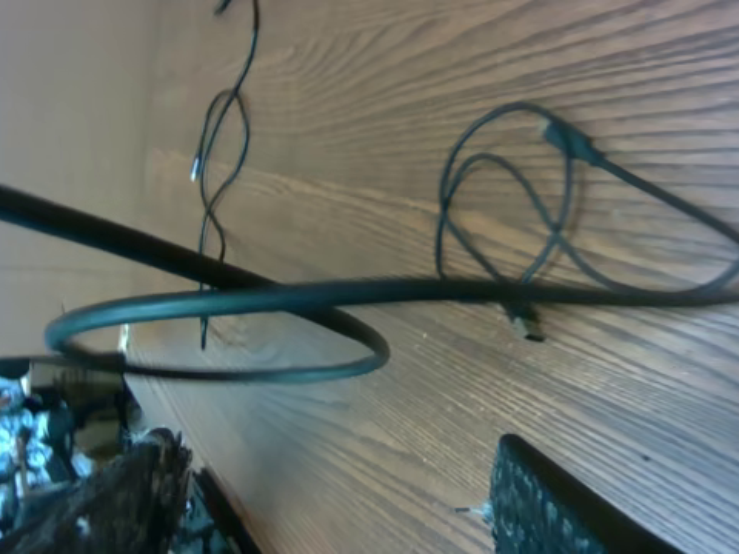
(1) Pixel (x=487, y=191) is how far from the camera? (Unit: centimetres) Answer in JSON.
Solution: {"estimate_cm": 29.5}
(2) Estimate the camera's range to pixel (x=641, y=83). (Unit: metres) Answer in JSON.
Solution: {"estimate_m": 0.232}
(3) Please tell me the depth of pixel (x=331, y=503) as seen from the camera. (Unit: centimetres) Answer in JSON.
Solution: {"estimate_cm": 40.1}
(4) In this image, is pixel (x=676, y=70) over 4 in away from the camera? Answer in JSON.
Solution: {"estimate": true}
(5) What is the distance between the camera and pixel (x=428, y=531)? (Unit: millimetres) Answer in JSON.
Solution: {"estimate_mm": 321}
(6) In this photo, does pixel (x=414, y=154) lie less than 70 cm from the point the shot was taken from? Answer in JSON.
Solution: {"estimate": true}
